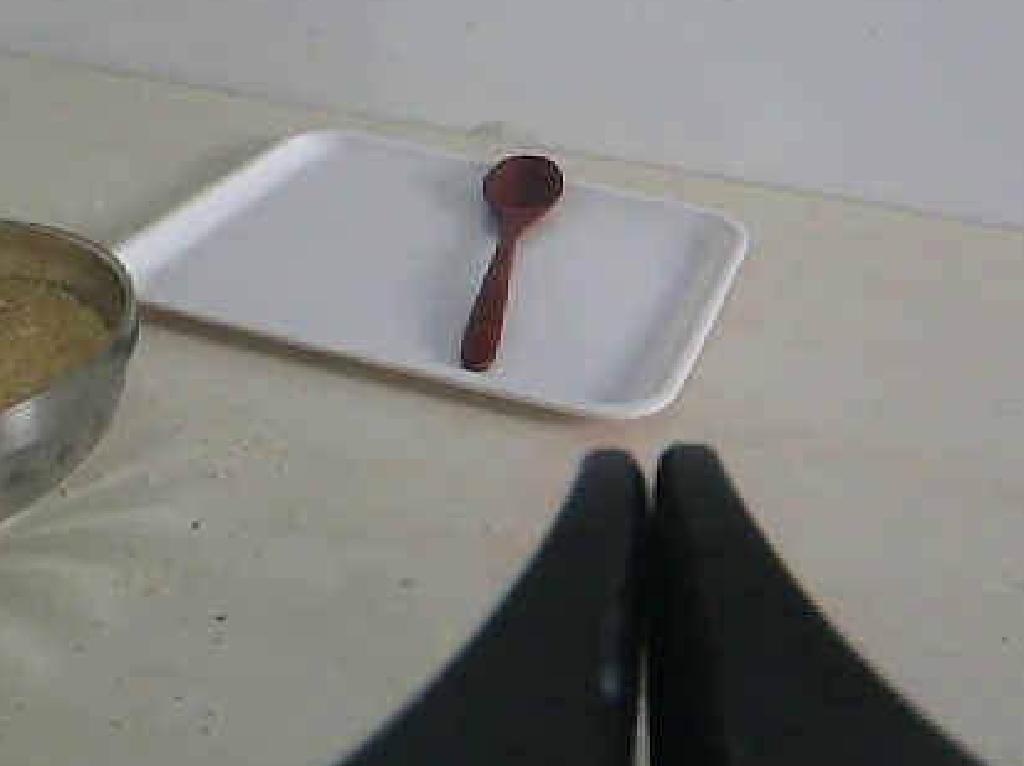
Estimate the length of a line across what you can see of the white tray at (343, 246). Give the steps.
Physical size ~ 26.2 cm
Edge pixels: (180, 207), (710, 327)
Size in the image = sqrt((710 - 180)**2 + (327 - 207)**2) = 543 px
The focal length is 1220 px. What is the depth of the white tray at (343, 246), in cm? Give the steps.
Depth = focal length * physical size / size in the image = 1220 * 26.2 / 543 = 58.9 cm
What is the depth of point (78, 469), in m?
0.433
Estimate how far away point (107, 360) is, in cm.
38.3
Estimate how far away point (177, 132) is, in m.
0.693
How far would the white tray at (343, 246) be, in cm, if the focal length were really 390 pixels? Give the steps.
Depth = focal length * physical size / size in the image = 390 * 26.2 / 543 = 18.8 cm
